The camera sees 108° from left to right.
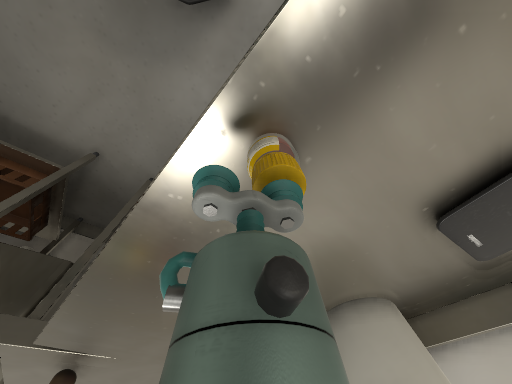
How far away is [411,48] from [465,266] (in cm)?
42.0

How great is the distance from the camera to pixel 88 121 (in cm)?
99.5

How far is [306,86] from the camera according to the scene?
17.1 cm

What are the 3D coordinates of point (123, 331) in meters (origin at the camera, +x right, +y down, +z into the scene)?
(-0.320, 0.337, 0.447)

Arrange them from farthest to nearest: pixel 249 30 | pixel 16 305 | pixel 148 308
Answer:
1. pixel 249 30
2. pixel 16 305
3. pixel 148 308

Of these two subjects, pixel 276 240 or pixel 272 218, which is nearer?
pixel 276 240

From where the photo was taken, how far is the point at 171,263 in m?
0.073

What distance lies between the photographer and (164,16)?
2.553ft

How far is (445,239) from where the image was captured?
0.303 m

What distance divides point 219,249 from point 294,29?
0.177 metres

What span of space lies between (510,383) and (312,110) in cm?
62.7

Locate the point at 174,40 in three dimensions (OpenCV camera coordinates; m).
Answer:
(-0.363, -0.674, 0.823)

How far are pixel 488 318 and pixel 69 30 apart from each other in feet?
5.413

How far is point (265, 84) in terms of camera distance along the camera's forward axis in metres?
0.169

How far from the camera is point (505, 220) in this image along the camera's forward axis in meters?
0.258

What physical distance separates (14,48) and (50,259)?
943mm

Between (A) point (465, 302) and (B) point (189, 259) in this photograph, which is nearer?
(B) point (189, 259)

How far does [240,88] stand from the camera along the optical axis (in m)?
0.170

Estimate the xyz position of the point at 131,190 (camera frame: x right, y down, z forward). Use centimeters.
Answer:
(-84.1, -1.0, 124.9)

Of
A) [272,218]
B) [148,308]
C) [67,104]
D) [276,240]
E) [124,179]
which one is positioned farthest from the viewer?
[124,179]

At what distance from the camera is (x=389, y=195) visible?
24.7 centimetres

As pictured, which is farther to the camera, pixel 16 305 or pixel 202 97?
pixel 202 97

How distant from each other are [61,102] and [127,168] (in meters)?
0.420
